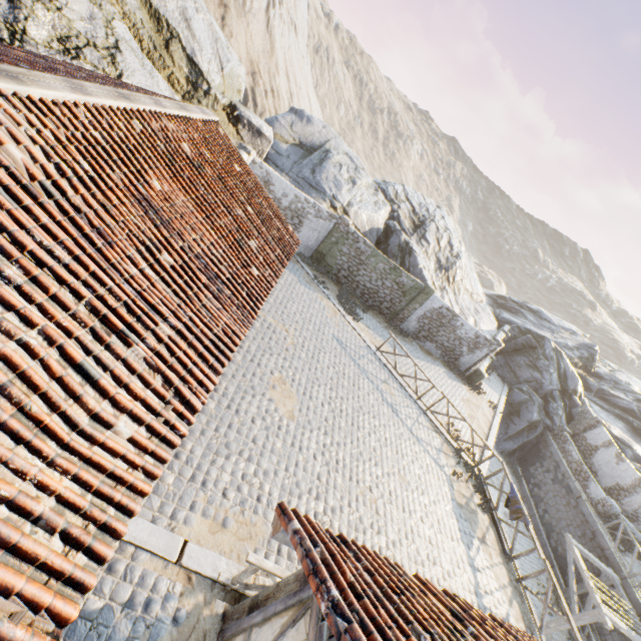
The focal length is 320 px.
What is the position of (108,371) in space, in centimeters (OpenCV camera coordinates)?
(-220, 52, 333)

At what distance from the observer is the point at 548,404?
993 inches

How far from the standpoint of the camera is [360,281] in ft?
62.3

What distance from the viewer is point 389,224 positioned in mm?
22578

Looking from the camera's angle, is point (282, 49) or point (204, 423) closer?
point (204, 423)

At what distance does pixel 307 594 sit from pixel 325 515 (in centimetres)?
408

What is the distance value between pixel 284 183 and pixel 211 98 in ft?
15.0

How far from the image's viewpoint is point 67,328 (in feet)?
10.3

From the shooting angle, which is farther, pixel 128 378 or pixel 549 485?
pixel 549 485

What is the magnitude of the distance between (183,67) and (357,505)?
17.1 metres

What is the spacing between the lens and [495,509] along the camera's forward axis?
1213 centimetres

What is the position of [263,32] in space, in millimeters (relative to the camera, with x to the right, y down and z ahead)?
(-5849, -29761, 33125)

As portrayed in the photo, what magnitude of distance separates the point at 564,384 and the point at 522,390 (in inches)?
154

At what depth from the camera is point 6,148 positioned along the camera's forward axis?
343cm

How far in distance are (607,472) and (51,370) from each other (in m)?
28.7

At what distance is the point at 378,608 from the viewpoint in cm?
265

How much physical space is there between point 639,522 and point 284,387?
76.0ft

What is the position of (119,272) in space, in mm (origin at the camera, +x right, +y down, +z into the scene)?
(-2473, -586, 3947)

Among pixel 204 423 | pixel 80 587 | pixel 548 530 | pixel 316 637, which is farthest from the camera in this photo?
pixel 548 530

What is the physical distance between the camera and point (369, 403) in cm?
1227

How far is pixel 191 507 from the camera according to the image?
609 cm

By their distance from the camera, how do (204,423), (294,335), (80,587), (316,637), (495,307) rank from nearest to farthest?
(80,587) < (316,637) < (204,423) < (294,335) < (495,307)
